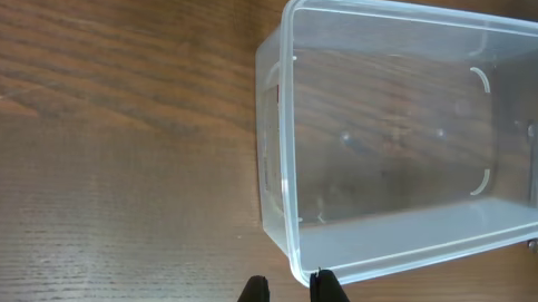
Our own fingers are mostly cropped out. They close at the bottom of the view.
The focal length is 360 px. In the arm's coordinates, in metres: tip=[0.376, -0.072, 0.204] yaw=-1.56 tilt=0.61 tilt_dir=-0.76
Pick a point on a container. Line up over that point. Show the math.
Container: pixel (427, 101)
Going straight down, the gripper lands at: (188, 193)
Offset right in the image ≈ 0.243 m
Offset up in the image ≈ 0.088 m
Image right, in the arm's axes = (cos(yaw), sin(yaw)) = (cos(-1.56), sin(-1.56)) = (0.011, -1.000)
Image up, in the arm's axes = (-sin(yaw), cos(yaw)) = (1.000, 0.011)
Move = offset right × image right + offset up × image up = 0.243 × (0.011, -1.000) + 0.088 × (1.000, 0.011) = (0.091, -0.242) m
New position = tip + move = (0.376, -0.072) + (0.091, -0.242) = (0.467, -0.314) m
Length of the move = √(0.091² + (-0.242)²) = 0.259 m
Lined up before the move (within 0.02 m)? 0.259 ≥ 0.02, so no
